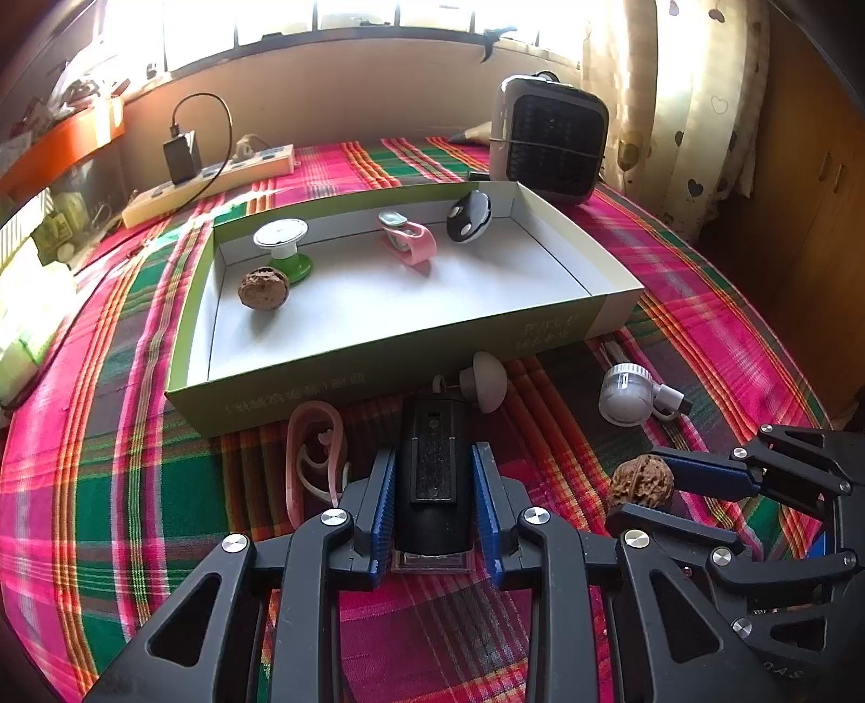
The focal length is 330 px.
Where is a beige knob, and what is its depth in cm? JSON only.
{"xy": [484, 379], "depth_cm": 13.1}
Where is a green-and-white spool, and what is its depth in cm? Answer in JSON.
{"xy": [283, 241], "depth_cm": 16.8}
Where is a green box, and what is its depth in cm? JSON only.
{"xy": [379, 352], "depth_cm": 12.3}
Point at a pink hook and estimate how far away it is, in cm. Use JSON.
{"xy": [317, 460], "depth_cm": 12.3}
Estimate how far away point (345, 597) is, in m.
0.095
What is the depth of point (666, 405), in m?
0.144
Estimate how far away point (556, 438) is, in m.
0.141
